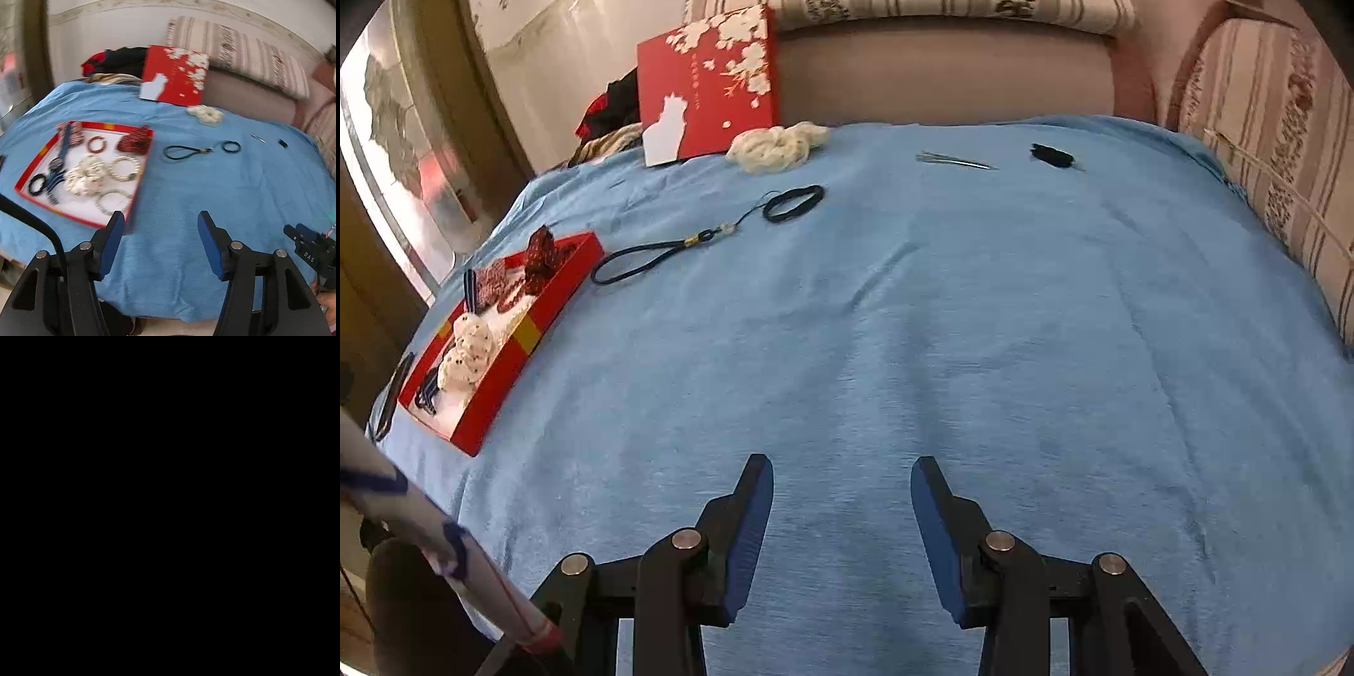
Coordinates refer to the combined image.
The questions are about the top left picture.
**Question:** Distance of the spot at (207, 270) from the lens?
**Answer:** 212 mm

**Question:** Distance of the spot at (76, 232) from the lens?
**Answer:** 221 mm

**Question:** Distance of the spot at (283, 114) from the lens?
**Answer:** 622 mm

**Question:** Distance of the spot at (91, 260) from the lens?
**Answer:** 61 mm

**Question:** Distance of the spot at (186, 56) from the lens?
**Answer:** 492 mm

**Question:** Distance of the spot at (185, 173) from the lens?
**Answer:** 350 mm

